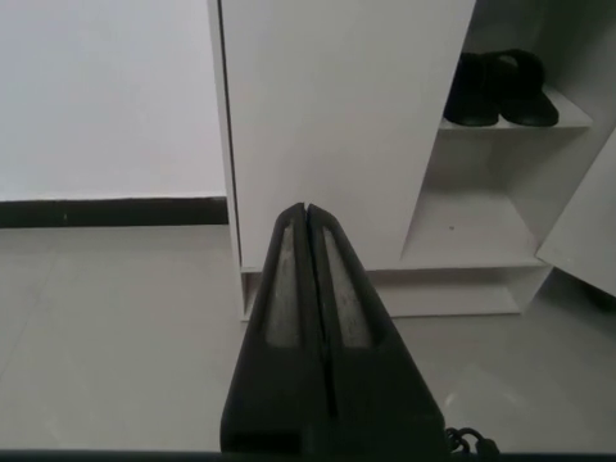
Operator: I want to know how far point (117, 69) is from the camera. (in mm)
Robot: 653mm.
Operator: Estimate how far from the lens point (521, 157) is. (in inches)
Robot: 28.9in.
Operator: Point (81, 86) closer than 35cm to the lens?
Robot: Nope.
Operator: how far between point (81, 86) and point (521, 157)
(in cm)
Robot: 73.8cm.
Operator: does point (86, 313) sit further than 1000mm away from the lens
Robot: Nope.
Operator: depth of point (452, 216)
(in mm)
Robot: 734mm.
